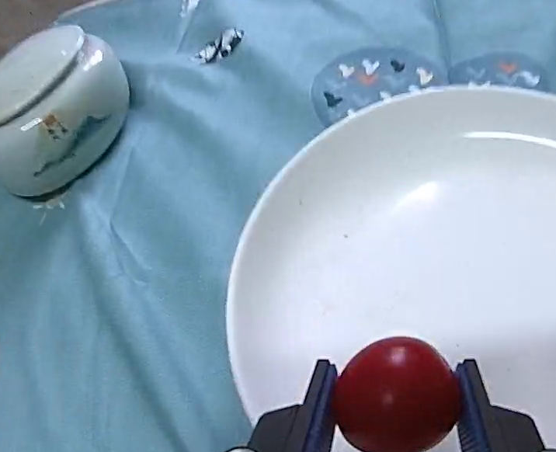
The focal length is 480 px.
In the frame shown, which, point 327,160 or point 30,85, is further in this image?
point 30,85

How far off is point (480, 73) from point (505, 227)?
13.8 cm

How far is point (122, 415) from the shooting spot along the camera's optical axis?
9.06 inches

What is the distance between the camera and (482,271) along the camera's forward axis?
0.728 ft

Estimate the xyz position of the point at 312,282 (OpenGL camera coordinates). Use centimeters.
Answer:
(1.7, -2.8, -23.8)

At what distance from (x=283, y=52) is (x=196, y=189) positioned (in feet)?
0.458

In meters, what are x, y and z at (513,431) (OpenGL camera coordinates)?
(0.043, -0.039, -0.075)

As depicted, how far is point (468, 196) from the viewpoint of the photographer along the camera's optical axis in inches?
9.77

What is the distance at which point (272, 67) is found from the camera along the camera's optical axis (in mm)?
354

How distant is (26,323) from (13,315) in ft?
0.051

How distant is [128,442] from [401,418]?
17.8 cm

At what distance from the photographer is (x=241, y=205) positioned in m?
0.286

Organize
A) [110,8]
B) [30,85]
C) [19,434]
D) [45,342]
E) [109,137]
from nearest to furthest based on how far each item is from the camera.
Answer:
[19,434] < [45,342] < [30,85] < [109,137] < [110,8]

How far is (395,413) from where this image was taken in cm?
9.6

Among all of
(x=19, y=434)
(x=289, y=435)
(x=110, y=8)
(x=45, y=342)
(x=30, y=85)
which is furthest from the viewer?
(x=110, y=8)

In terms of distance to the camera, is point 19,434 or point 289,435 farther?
point 19,434

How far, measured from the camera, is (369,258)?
242mm

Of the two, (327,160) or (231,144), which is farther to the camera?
(231,144)

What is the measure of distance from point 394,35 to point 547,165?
173 millimetres

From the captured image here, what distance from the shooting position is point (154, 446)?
0.710 feet

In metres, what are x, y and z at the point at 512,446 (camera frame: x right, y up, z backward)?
(0.040, -0.040, -0.071)

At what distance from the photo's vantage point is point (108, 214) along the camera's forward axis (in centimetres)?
31.0

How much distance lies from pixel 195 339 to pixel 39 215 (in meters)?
0.181
